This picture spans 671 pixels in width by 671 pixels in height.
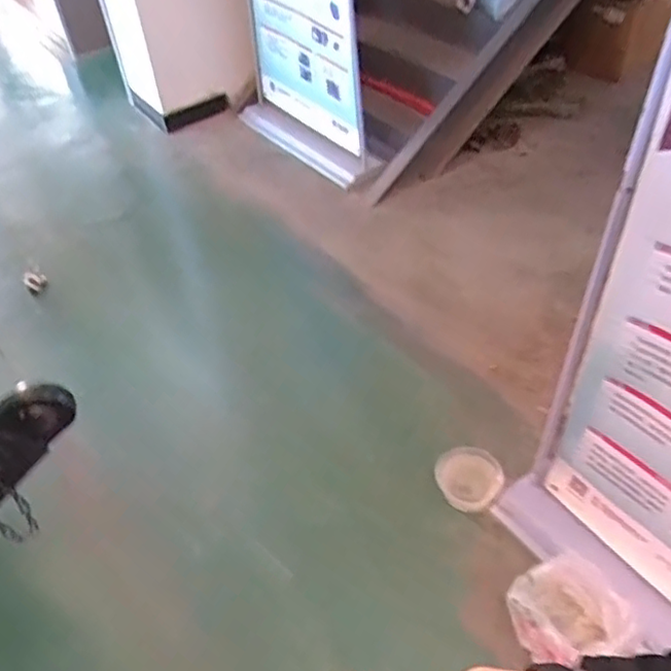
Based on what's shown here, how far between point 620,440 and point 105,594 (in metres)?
1.358

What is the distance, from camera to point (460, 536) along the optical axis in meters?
1.655

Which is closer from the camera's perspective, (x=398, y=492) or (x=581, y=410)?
(x=581, y=410)

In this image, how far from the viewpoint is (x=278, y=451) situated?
69.77 inches

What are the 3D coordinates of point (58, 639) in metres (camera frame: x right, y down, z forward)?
(-0.720, 0.790, 1.650)

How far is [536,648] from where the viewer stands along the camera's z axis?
131.4 centimetres

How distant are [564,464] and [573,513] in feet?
0.418

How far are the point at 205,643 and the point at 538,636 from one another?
878 millimetres

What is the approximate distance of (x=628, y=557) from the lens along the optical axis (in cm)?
151.9

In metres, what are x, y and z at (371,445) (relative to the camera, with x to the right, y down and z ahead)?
(0.126, 0.388, 2.249)

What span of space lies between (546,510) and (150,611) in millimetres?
1079

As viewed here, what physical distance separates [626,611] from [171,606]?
113.7cm

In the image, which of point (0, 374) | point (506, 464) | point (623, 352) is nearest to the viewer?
point (623, 352)

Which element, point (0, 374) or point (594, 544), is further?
point (0, 374)

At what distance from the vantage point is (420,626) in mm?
1690

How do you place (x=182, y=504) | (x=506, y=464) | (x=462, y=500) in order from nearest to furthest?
(x=462, y=500), (x=182, y=504), (x=506, y=464)

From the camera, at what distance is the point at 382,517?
1.718 metres

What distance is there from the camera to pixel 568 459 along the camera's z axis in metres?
1.567

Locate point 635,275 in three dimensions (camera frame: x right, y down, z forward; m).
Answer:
(0.569, -0.114, 1.204)

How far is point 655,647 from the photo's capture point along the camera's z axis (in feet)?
4.505

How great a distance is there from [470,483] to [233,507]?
2.236 feet

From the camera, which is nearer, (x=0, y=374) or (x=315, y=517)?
(x=315, y=517)

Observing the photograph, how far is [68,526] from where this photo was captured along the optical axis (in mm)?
1739
